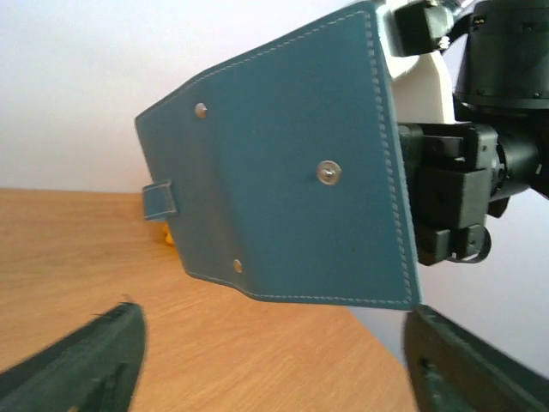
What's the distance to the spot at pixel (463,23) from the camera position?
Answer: 20.7 cm.
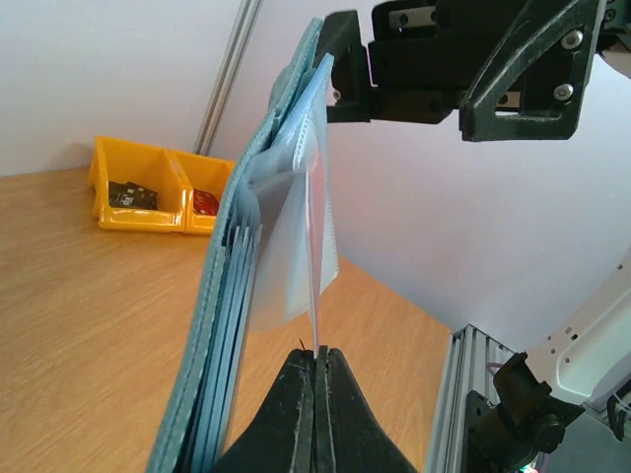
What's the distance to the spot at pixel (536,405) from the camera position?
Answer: 43.3 cm.
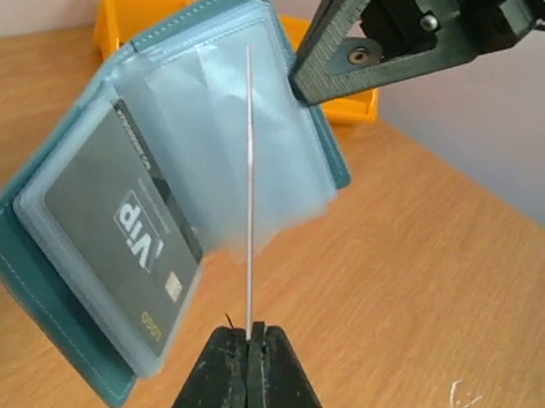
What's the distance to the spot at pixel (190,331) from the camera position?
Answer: 40.8 cm.
